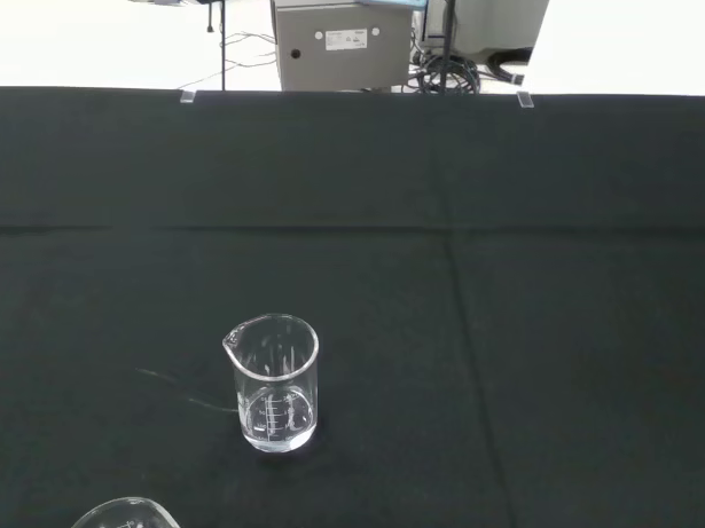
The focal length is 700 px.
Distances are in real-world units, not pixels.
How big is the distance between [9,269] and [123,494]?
0.307 meters

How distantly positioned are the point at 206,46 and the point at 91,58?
0.404m

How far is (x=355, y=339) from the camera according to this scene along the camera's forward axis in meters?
0.666

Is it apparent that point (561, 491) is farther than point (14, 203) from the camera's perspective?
No

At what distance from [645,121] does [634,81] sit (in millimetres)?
399

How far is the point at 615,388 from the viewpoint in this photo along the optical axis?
63.2 cm

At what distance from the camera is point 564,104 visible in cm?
103.3

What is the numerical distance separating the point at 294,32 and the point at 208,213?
55.81 inches

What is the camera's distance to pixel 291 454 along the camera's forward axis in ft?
1.870

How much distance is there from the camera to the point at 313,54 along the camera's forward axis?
2127mm

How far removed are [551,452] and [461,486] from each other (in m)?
0.085

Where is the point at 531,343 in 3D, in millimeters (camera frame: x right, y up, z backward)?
(171, -76, -671)

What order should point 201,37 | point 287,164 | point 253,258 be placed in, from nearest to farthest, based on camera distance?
point 253,258
point 287,164
point 201,37

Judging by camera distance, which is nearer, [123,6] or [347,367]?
[347,367]

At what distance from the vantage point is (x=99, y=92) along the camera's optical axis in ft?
3.317

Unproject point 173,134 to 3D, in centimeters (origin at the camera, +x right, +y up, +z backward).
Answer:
(-23.7, 17.2, -93.2)

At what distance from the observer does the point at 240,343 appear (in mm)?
551

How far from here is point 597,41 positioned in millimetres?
1391

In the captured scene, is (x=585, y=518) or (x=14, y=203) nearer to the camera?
(x=585, y=518)

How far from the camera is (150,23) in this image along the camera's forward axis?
2.706 m

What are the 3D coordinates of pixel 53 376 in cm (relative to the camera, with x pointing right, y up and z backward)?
(-26.3, -9.9, -62.3)

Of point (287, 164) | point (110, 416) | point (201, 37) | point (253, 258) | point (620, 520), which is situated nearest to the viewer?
point (620, 520)

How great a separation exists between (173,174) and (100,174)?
0.087 metres
